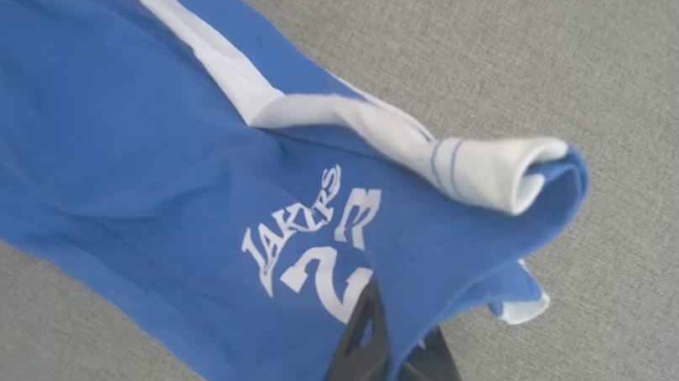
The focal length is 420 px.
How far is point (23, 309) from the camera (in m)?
0.186
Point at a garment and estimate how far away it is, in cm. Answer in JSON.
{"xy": [28, 87], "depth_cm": 17.9}
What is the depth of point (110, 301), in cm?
18.4
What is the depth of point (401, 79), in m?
0.207
